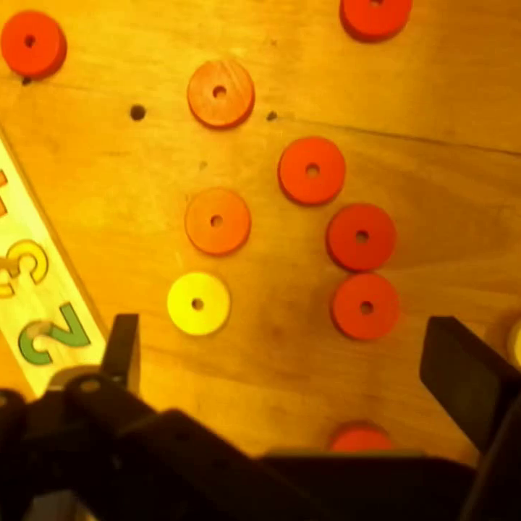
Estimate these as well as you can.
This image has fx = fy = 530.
How about the yellow disc at x=199, y=319, does it exceed 20 mm across?

yes

Based on this photo, what's the distance between the yellow disc at x=199, y=319 and the peg board at x=1, y=224? (in millimeters) Roughly is fine. Answer in a sentence.

From the yellow disc at x=199, y=319 to the peg board at x=1, y=224 it is 128 mm.

